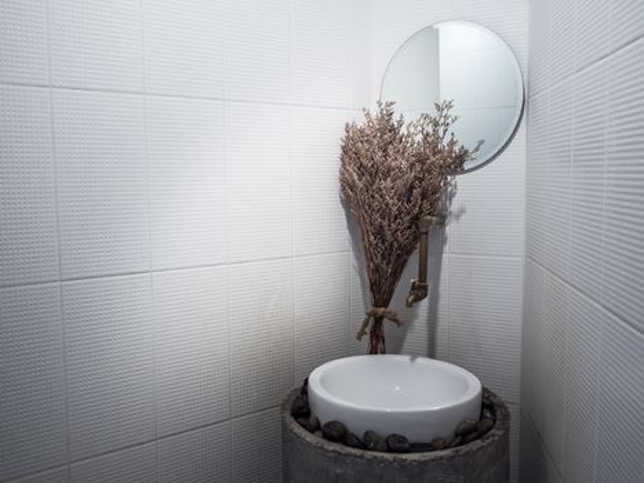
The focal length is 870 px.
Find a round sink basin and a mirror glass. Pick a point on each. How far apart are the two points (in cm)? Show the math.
Round sink basin: at (395, 395), depth ≈ 212.0 cm
Mirror glass: at (459, 82), depth ≈ 220.0 cm
Gap in the image plane ≈ 79.6 cm
Depth gap = 220.0 - 212.0 = 8.0 cm
Total distance = √(gap in the image plane² + depth gap²) = √(79.6² + 8.0²) = 80.0 cm
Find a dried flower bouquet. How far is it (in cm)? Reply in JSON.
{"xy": [395, 192], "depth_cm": 207.6}
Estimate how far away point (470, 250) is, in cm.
224.2
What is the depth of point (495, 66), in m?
2.155
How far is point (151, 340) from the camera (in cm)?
198.5
